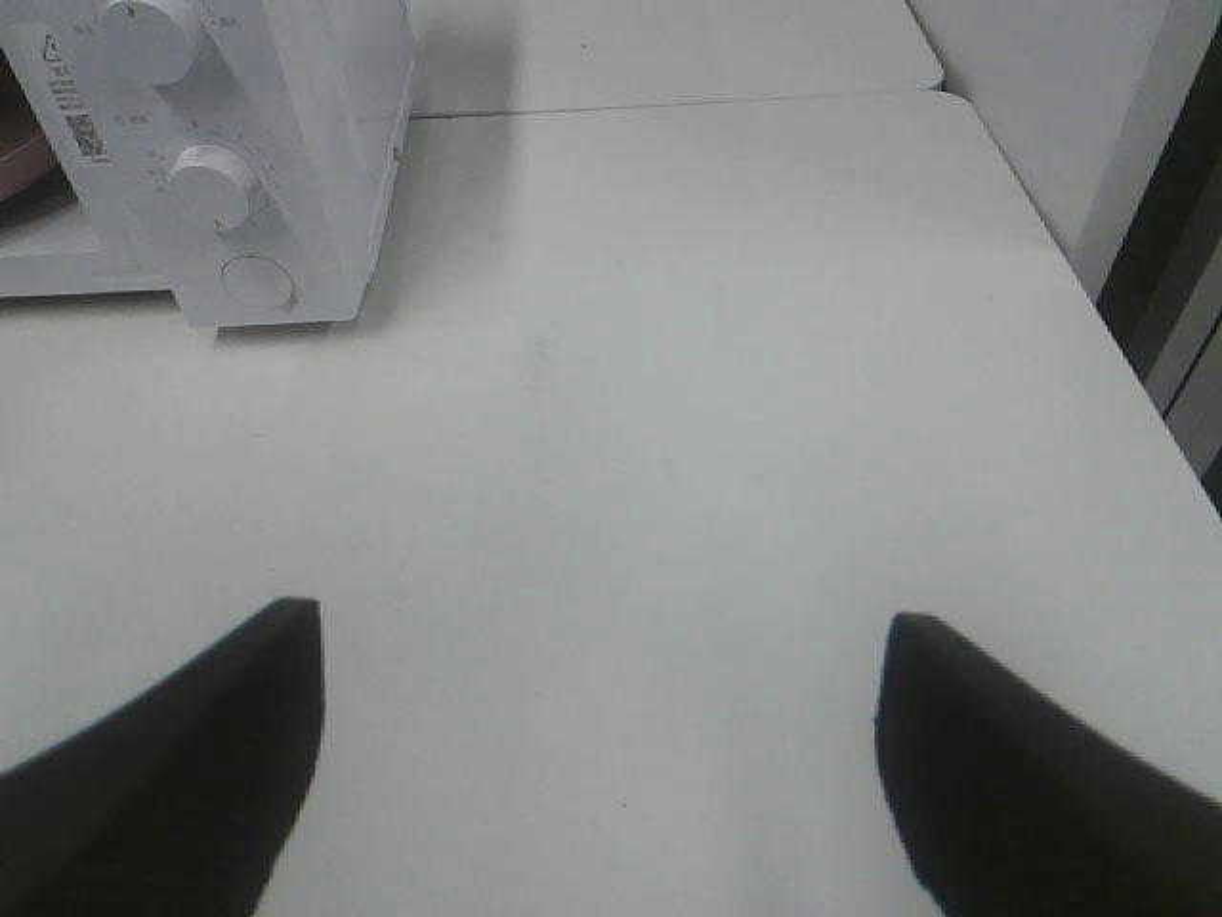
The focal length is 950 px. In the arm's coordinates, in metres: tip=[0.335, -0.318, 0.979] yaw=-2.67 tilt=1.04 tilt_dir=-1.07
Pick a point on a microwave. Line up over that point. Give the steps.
Microwave: pixel (287, 134)
Spot straight below the gripper: below the picture
Offset right in the picture: about -0.151 m
Offset up in the picture: about 0.331 m
Picture right, in the arm's axes = (cos(yaw), sin(yaw)) = (cos(-2.67), sin(-2.67)) = (-0.891, -0.454)
Picture up, in the arm's axes = (-sin(yaw), cos(yaw)) = (0.454, -0.891)
Move = offset right * picture right + offset up * picture up = -0.151 * (-0.891, -0.454) + 0.331 * (0.454, -0.891) = (0.285, -0.226) m
Target = tip + move = (0.335, -0.318) + (0.285, -0.226) = (0.620, -0.544) m
Length of the move = sqrt(0.285^2 + (-0.226)^2) = 0.364 m
Already lined up (within 0.02 m)? 0.364 >= 0.02, so no
